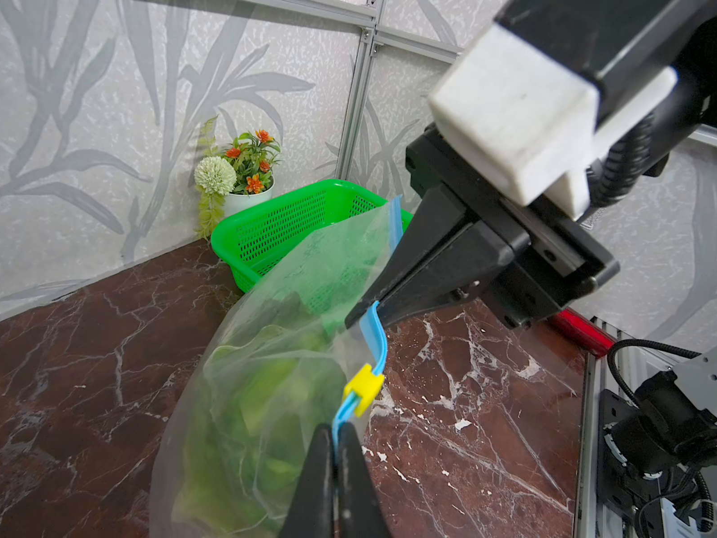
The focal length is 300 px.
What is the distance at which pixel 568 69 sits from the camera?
0.065 metres

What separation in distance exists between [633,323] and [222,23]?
957mm

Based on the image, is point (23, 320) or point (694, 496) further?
point (694, 496)

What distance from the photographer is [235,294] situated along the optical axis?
0.507 metres

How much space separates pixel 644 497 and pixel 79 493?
66.2 centimetres

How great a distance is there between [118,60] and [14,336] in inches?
14.53

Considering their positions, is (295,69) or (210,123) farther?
(295,69)

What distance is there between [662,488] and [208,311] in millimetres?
701

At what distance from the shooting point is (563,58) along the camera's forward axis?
0.214 feet

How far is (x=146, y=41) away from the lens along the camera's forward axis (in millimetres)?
400

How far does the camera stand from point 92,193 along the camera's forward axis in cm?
42.7

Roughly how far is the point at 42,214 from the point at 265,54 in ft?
1.443

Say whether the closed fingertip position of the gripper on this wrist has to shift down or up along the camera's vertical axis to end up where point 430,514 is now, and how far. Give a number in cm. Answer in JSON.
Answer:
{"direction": "down", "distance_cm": 21.2}

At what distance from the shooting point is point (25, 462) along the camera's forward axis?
0.285m

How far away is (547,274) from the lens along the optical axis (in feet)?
0.487

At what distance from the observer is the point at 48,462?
289 mm

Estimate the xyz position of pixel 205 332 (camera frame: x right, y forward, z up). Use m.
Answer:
(-0.231, 0.441, -0.090)

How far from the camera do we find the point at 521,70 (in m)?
0.070

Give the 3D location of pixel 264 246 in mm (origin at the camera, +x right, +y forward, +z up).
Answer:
(-184, 573, 41)

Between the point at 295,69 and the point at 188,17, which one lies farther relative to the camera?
the point at 295,69

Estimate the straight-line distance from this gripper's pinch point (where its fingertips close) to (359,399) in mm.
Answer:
14

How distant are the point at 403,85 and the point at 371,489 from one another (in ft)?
2.747

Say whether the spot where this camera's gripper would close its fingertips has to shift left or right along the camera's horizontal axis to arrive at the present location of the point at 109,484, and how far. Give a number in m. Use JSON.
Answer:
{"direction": "left", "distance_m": 0.248}

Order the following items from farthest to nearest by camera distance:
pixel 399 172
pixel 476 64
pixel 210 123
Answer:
pixel 399 172
pixel 210 123
pixel 476 64

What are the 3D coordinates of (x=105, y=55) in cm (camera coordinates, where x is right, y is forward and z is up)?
(-33.1, 37.1, 26.0)

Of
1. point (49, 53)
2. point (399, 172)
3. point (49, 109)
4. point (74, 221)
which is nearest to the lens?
point (49, 53)

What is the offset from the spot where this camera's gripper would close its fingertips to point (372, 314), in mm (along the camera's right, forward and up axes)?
(12, 46, 30)
